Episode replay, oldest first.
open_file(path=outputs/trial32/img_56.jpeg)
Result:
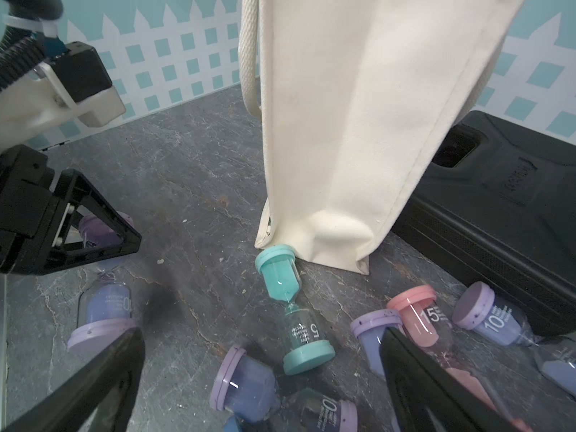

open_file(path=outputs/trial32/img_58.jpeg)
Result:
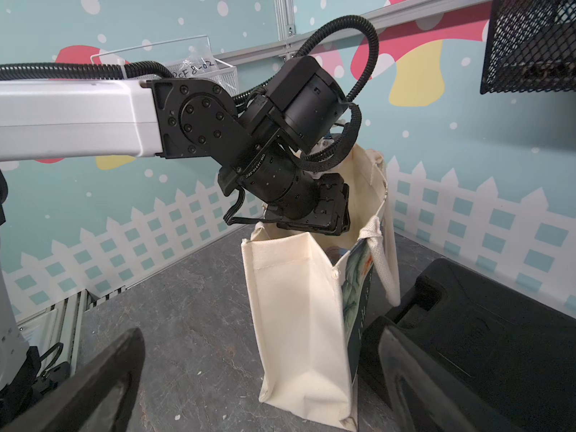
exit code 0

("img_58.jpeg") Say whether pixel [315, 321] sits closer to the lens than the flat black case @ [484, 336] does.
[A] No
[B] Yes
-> [B]
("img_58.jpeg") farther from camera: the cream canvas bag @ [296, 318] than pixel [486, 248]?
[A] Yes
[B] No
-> [B]
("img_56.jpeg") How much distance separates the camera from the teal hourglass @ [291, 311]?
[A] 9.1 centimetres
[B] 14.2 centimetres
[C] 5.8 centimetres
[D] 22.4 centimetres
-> [D]
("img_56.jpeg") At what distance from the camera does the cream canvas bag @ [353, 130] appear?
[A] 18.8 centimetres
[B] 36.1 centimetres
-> [A]
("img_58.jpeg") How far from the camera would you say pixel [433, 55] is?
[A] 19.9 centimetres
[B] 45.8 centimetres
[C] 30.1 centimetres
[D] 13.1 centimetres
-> [B]
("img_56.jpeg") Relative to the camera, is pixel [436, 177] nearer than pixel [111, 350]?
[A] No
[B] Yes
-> [A]
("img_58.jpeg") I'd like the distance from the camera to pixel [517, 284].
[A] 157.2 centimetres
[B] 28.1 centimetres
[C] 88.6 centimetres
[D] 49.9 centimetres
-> [D]
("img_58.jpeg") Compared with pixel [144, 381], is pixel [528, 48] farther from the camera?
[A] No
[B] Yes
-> [A]
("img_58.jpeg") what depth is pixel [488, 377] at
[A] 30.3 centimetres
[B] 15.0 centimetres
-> [A]
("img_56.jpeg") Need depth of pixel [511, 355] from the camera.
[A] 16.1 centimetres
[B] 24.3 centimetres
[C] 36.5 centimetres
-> [B]
